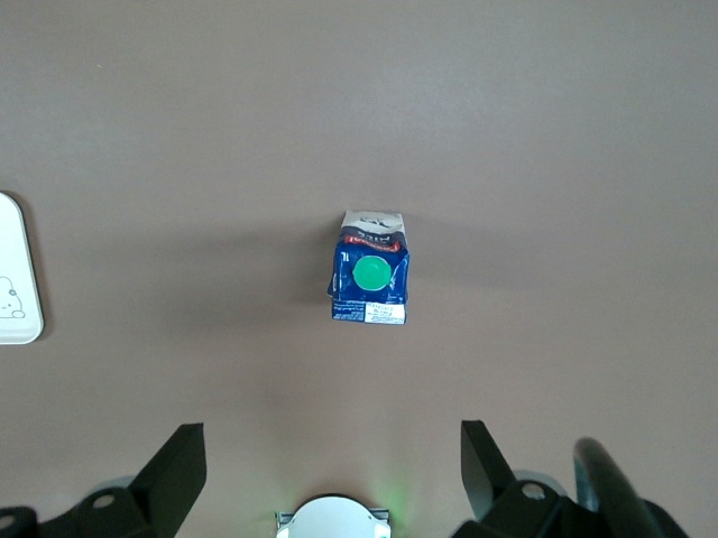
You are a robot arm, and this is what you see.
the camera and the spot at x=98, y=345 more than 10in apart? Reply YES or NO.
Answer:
YES
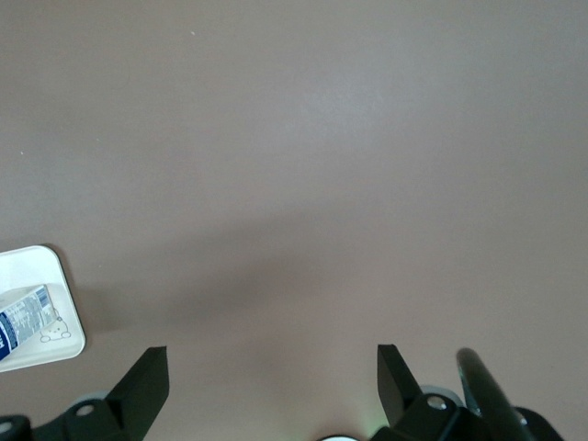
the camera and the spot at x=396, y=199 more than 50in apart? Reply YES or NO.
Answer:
NO
